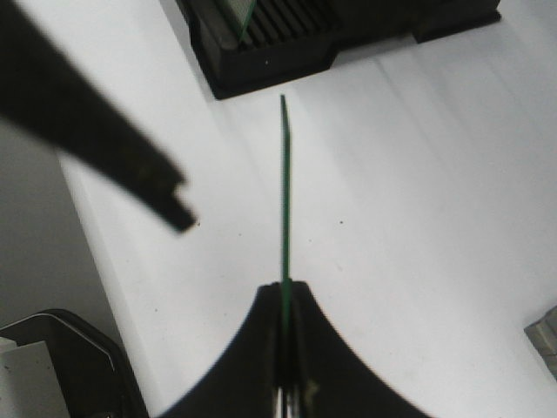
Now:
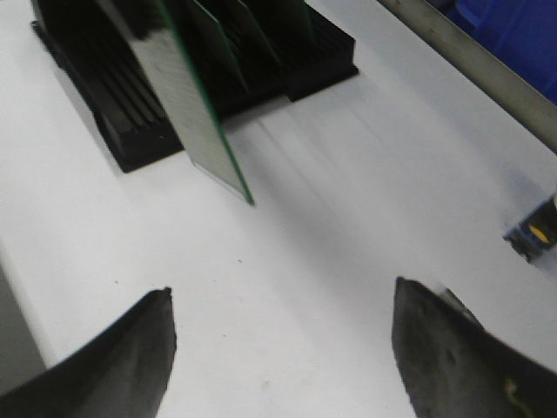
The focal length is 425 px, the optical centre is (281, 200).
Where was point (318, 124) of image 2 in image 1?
[447, 73]
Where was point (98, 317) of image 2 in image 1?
[179, 262]
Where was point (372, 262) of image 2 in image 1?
[499, 251]
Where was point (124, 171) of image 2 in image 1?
[217, 97]
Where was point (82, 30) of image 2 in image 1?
out of view
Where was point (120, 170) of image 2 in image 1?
[212, 95]
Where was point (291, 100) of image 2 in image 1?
[418, 41]
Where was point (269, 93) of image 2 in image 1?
[395, 26]
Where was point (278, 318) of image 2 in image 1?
[381, 299]
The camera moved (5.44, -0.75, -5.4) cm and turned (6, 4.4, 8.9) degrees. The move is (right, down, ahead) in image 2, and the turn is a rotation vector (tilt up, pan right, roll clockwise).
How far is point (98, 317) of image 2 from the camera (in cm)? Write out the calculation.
Same point in image 1: (179, 262)
Lens distortion: small
Corrected for the turn = (179, 262) rotated by (-6, -4.4, -8.9) degrees = (156, 328)
Shift in x = 156 - 98 = 58 px
Pixels from centre = 156 - 281 = -125 px
Depth = (focal length * move right - pixels from centre * move ahead) / shift = (425 * 5.44 - (-125) * (-5.4)) / 58 = (2312 - 675) / 58 = 1637 / 58 = 28.2 cm
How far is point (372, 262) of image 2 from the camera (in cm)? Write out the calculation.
Same point in image 1: (499, 251)
Lens distortion: small
Corrected for the turn = (499, 251) rotated by (-6, -4.4, -8.9) degrees = (470, 263)
Shift in x = 470 - 372 = 98 px
Pixels from centre = 470 - 281 = 189 px
Depth = (focal length * move right - pixels from centre * move ahead) / shift = (425 * 5.44 - 189 * (-5.4)) / 98 = (2312 - (-1020.6)) / 98 = 3332.6 / 98 = 34.0 cm
